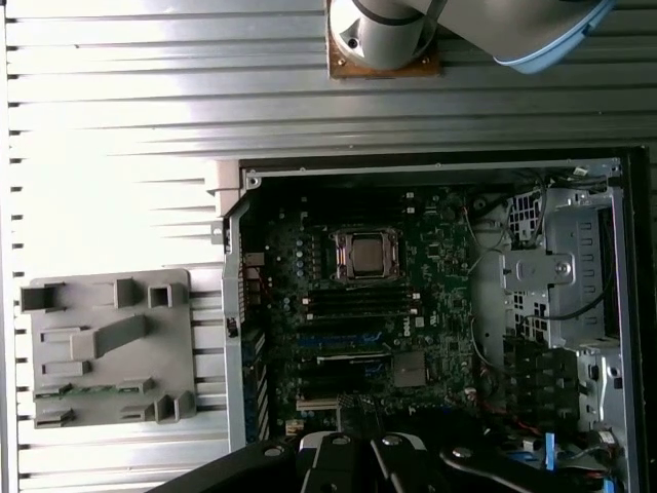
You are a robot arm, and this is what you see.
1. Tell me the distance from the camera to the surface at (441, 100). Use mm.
590 mm
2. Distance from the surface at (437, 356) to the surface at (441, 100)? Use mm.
368 mm
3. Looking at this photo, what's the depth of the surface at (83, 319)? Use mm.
554 mm
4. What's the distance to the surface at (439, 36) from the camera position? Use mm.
592 mm
